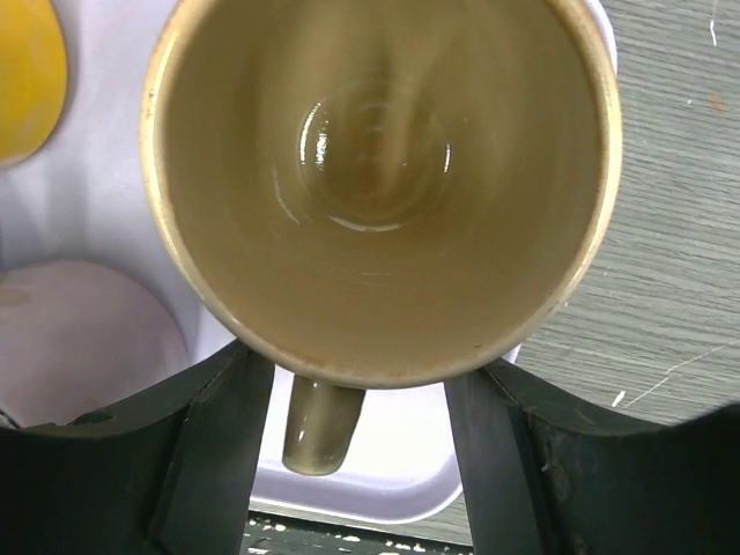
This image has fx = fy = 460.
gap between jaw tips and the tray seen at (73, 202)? approx 4.6 in
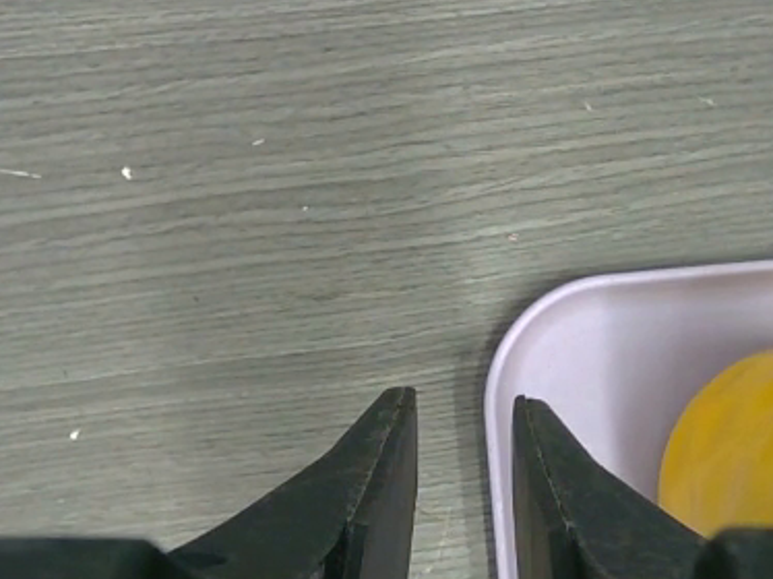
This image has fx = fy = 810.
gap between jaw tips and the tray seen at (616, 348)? approx 3.5 in
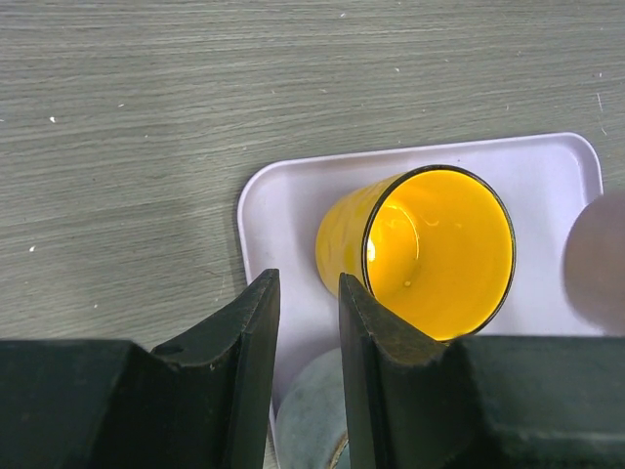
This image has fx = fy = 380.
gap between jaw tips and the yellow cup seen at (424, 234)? approx 5.3 in
